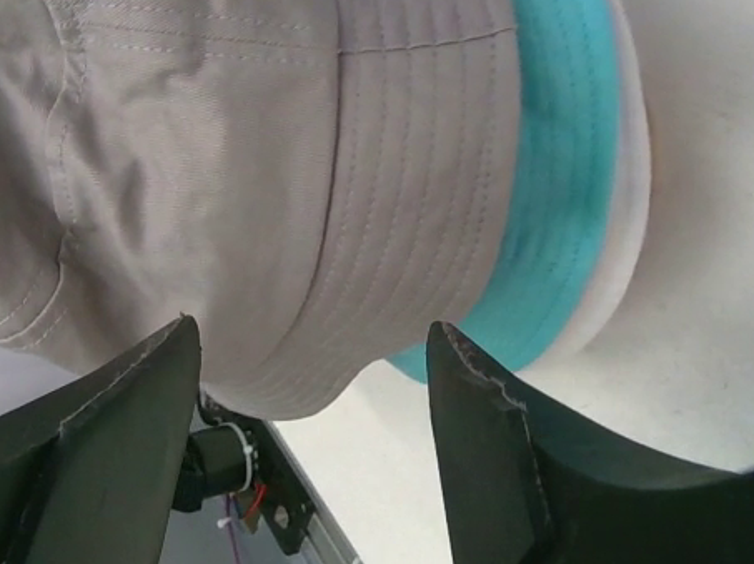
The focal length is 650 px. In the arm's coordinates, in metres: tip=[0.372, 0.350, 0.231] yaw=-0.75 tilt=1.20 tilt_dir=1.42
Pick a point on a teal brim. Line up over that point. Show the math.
Teal brim: at (566, 42)
Going straight down, the gripper lands at: (743, 301)
Offset right in the image ~ 0.002 m
Offset up in the image ~ 0.083 m
Image right, in the arm's axes = (cos(yaw), sin(yaw)) = (cos(-0.75), sin(-0.75)) = (0.732, -0.682)
Image up, in the arm's axes = (-sin(yaw), cos(yaw)) = (0.682, 0.732)
Move = offset right * image right + offset up * image up = 0.002 * (0.732, -0.682) + 0.083 * (0.682, 0.732) = (0.058, 0.059) m
New position = tip + move = (0.372, 0.350) + (0.058, 0.059) = (0.430, 0.409) m
Length of the move = sqrt(0.058**2 + 0.059**2) = 0.083 m
Lined up to begin with (within 0.02 m)? 0.083 >= 0.02, so no
